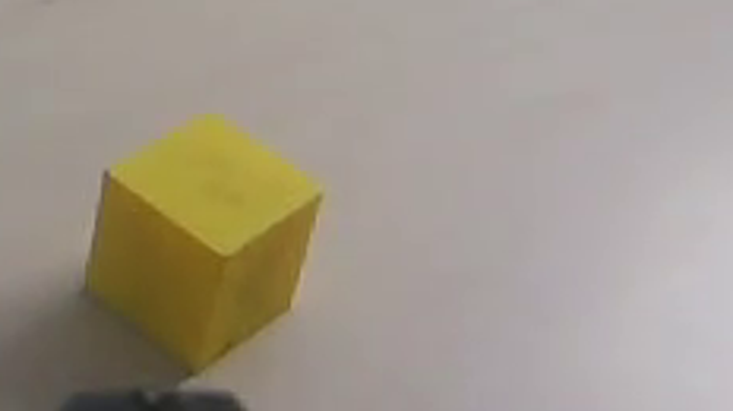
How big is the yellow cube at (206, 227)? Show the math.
True span ≈ 8.0 cm
Edges: (134, 323), (266, 149)
Span in pixels = √((266 - 134)² + (323 - 149)²) = 218 px
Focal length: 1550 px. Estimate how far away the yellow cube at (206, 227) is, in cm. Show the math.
Depth = focal length × true span / span in pixels = 1550 × 8.0 / 218 = 56.9 cm
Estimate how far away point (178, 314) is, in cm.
55.2
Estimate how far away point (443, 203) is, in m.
0.65
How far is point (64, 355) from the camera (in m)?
0.56
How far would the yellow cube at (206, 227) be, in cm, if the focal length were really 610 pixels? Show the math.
Depth = focal length × true span / span in pixels = 610 × 8.0 / 218 = 22.4 cm
